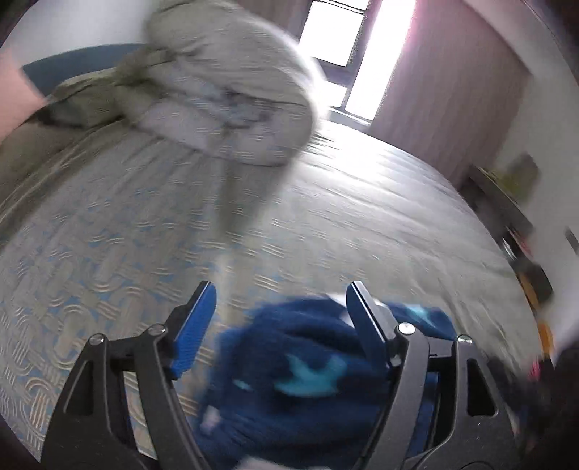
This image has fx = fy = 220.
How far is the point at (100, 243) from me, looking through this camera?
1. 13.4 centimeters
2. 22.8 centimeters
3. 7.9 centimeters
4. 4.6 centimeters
2.
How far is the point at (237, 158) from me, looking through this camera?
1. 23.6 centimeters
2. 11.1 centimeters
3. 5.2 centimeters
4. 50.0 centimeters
4.
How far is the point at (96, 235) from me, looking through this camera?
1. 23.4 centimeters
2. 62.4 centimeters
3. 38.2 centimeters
1.
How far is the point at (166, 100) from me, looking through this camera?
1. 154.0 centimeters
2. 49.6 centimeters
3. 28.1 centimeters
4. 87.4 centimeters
2.
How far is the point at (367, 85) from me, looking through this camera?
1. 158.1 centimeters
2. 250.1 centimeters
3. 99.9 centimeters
1.
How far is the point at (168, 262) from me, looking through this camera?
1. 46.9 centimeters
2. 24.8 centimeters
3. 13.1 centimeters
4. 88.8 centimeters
2.
